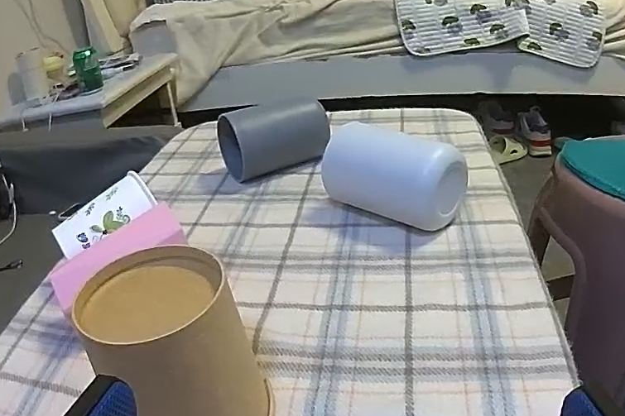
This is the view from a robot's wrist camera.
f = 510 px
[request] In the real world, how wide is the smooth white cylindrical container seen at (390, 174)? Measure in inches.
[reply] To fit around the smooth white cylindrical container seen at (390, 174), the fingers should spread 2.6in.
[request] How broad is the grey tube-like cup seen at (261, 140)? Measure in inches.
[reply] Width-wise, the grey tube-like cup seen at (261, 140) comes in at 2.6in.
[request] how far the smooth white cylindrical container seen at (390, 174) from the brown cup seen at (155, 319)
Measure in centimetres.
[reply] distance from the smooth white cylindrical container seen at (390, 174) to the brown cup seen at (155, 319) is roughly 22.5cm
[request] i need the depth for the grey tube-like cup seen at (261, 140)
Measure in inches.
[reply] The distance between the lens and the grey tube-like cup seen at (261, 140) is 19.0in.
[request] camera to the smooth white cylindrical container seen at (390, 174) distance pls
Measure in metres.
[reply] The smooth white cylindrical container seen at (390, 174) lies at roughly 0.382m from the camera.
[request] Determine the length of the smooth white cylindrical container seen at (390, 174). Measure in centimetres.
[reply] From one end to the other, the smooth white cylindrical container seen at (390, 174) is roughly 11.7cm.
